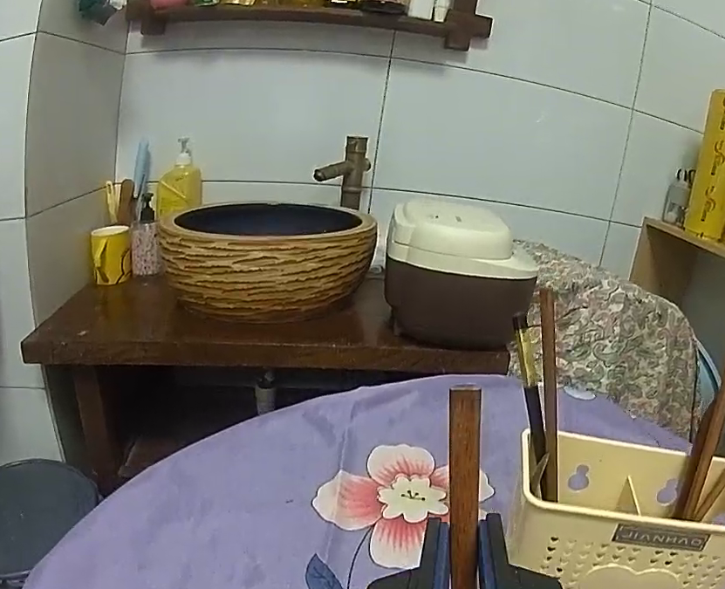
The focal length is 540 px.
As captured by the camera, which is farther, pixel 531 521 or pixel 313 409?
pixel 313 409

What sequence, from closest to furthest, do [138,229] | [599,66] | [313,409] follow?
[313,409], [138,229], [599,66]

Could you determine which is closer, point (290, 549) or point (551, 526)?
point (551, 526)

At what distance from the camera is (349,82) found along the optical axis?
3.634 ft

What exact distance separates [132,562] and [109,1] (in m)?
0.892

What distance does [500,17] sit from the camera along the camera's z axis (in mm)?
1074

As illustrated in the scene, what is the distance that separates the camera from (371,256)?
0.904 metres

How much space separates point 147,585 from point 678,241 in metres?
1.388

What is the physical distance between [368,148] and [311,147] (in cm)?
12.3

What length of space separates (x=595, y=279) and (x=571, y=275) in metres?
0.075

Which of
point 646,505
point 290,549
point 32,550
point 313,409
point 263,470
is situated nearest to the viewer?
point 646,505

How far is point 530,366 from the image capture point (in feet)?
0.931

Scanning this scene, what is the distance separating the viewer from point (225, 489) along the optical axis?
1.442 feet

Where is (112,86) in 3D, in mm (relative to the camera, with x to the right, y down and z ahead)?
(-551, -464, 1012)

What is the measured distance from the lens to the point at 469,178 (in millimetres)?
1189

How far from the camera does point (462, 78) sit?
1.118 m

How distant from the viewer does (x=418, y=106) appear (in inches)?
44.58

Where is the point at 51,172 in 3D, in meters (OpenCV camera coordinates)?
(-0.551, -0.236, 0.815)

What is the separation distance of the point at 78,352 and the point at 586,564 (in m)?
0.766

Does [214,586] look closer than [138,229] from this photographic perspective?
Yes

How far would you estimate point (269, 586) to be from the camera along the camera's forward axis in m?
0.338

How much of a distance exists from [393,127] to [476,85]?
0.210 m

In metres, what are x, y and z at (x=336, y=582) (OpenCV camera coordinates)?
(-0.025, 0.204, 0.346)
